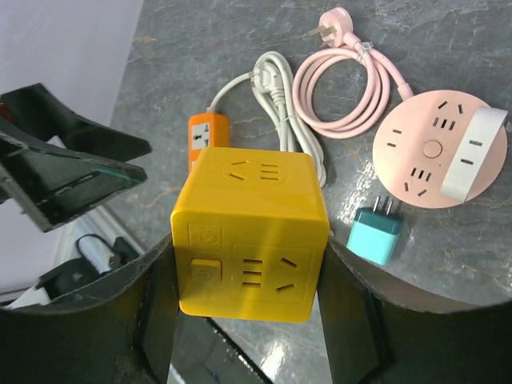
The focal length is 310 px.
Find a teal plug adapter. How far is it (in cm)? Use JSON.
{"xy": [376, 230], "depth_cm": 29.4}
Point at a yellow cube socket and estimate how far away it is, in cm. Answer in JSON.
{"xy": [250, 223], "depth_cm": 11.4}
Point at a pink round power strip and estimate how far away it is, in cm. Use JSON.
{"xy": [418, 138], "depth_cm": 27.0}
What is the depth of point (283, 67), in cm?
35.3
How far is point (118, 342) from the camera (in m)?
0.074
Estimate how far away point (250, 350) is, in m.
0.414
